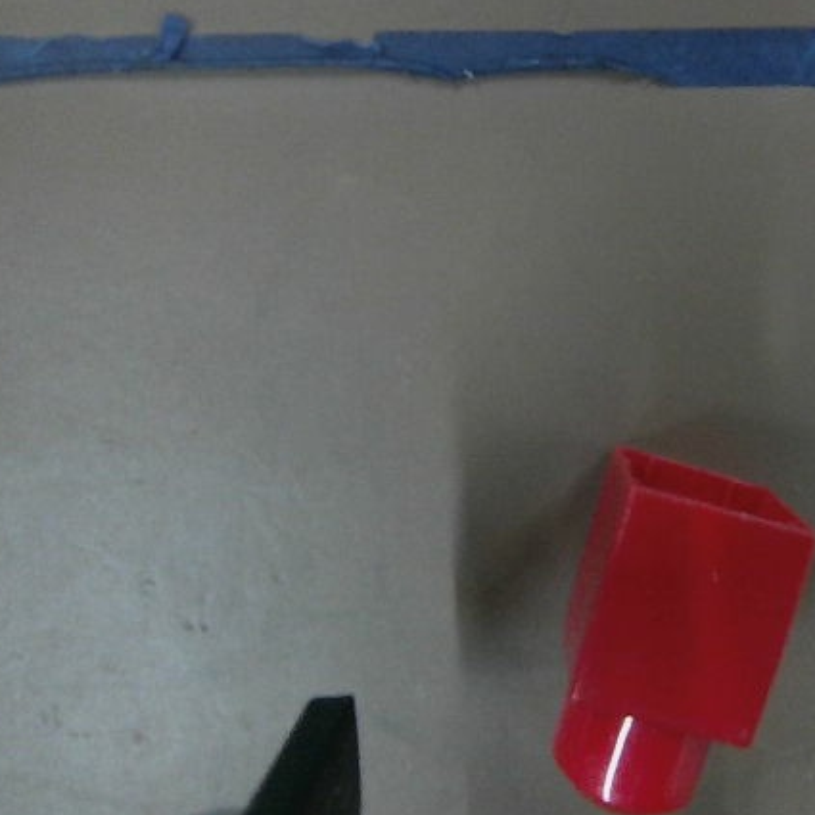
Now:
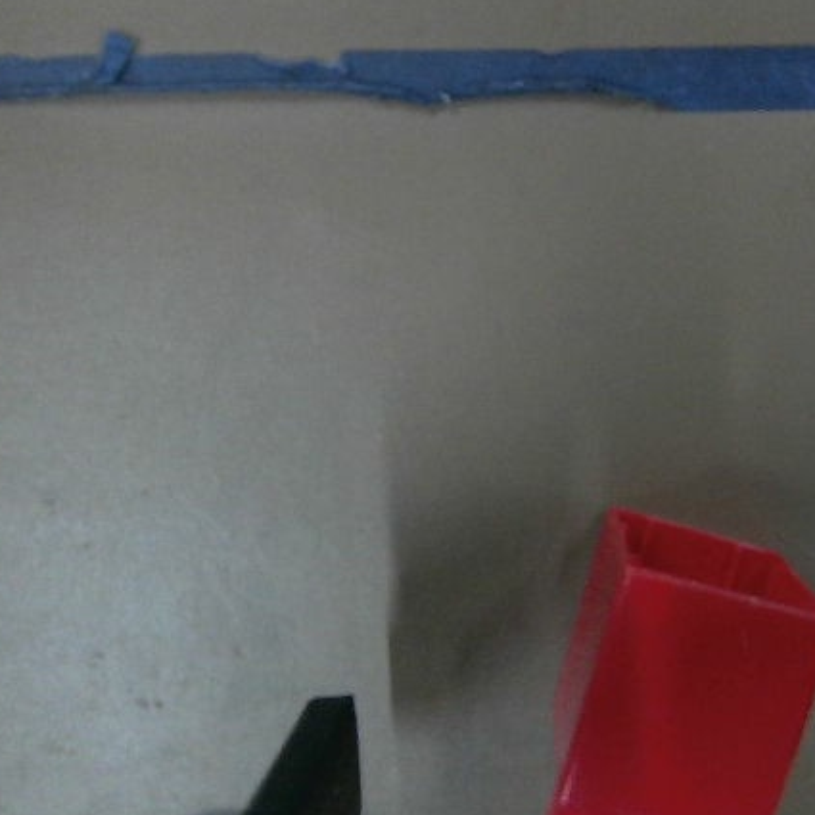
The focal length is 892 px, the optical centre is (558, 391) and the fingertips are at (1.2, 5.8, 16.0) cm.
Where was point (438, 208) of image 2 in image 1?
[462, 174]
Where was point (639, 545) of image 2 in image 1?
[642, 473]
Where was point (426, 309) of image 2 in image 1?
[451, 265]
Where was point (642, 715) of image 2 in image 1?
[645, 620]
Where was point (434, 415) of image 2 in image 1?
[457, 361]
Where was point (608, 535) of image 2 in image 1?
[615, 470]
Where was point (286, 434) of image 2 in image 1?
[323, 378]
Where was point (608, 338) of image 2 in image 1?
[615, 291]
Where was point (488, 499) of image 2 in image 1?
[506, 438]
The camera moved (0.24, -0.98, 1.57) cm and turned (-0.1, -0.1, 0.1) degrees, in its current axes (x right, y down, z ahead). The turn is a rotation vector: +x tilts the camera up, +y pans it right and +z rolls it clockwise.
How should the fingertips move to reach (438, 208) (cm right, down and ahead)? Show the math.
In image 1: (462, 174)
Lens distortion: small
With the camera's turn undone = (462, 174) rotated by (0.1, 0.1, -0.1) degrees = (463, 173)
Disparity in y = 173 - 208 = -35 px
Pixels from centre = 173 - 391 = -218 px
Depth = (focal length * move down - pixels from centre * move ahead) / disparity = (892 * (-0.98) - (-218) * 1.57) / (-35) = (-874.16 - (-342.26)) / (-35) = -531.9 / (-35) = 15.2 cm
Right of the camera = (x - centre x) * depth / focal length = (438 - 558) * 15.2 / 892 = -2.0 cm
Down from the camera = (y - centre y) * depth / focal length = (208 - 391) * 15.2 / 892 = -3.1 cm
From the fingertips = (right, down, depth) - fingertips = (-2.0, -3.1, 15.2) - (1.2, 5.8, 16.0) = (-3.2, -8.9, -0.8) cm
Between the fingers? no
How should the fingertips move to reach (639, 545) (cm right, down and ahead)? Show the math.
In image 1: (642, 473)
Lens distortion: small
With the camera's turn undone = (642, 473) rotated by (0.1, 0.1, -0.1) degrees = (644, 471)
Disparity in y = 471 - 545 = -74 px
Pixels from centre = 471 - 391 = 80 px
Depth = (focal length * move down - pixels from centre * move ahead) / disparity = (892 * (-0.98) - 80 * 1.57) / (-74) = (-874.16 - 125.6) / (-74) = -999.76 / (-74) = 13.5 cm
Right of the camera = (x - centre x) * depth / focal length = (639 - 558) * 13.5 / 892 = 1.2 cm
Down from the camera = (y - centre y) * depth / focal length = (545 - 391) * 13.5 / 892 = 2.3 cm
From the fingertips = (right, down, depth) - fingertips = (1.2, 2.3, 13.5) - (1.2, 5.8, 16.0) = (0.0, -3.5, -2.5) cm
Between the fingers? no
